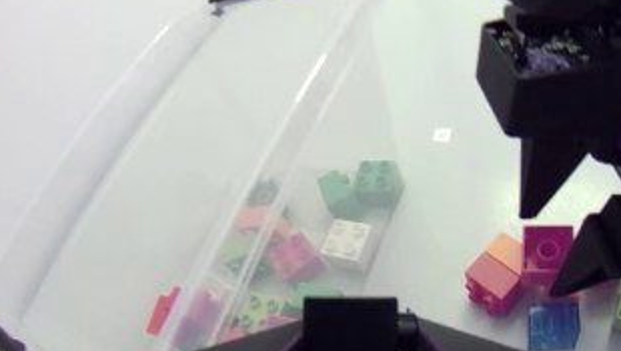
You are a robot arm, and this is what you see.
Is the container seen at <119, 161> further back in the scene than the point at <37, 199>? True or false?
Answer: True
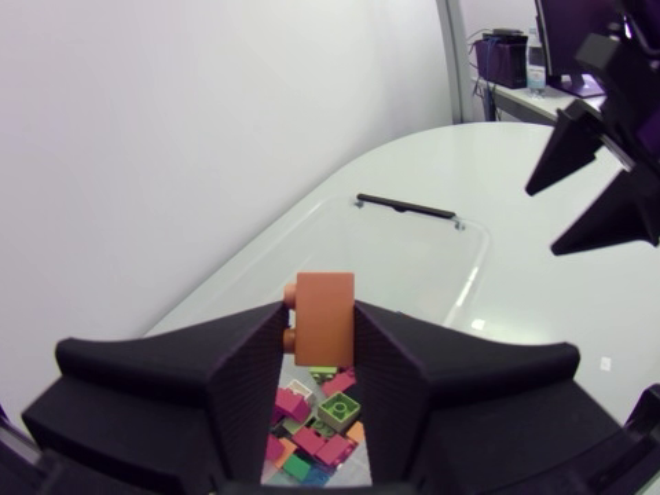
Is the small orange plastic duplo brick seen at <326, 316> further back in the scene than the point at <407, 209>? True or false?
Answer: False
